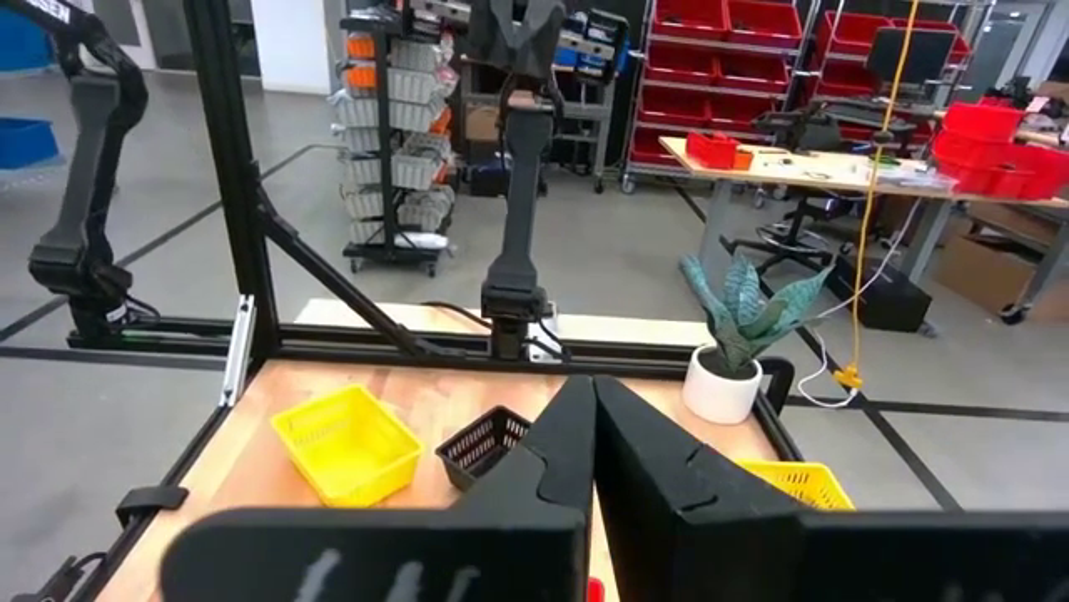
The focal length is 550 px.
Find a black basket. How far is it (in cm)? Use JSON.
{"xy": [473, 450], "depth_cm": 64.2}
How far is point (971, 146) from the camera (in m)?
2.273
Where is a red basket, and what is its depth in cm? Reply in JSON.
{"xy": [765, 25], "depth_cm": 391.0}
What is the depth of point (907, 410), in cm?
215.1
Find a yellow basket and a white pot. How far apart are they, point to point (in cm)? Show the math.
Yellow basket: at (354, 448), depth ~ 65.5 cm
White pot: at (719, 398), depth ~ 73.7 cm
Gap across the image ~ 47.0 cm
Depth gap = 73.7 - 65.5 = 8.2 cm
Total distance = sqrt(gap across the image**2 + depth gap**2) = sqrt(47.0**2 + 8.2**2) = 47.7 cm
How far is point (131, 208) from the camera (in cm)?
325.5
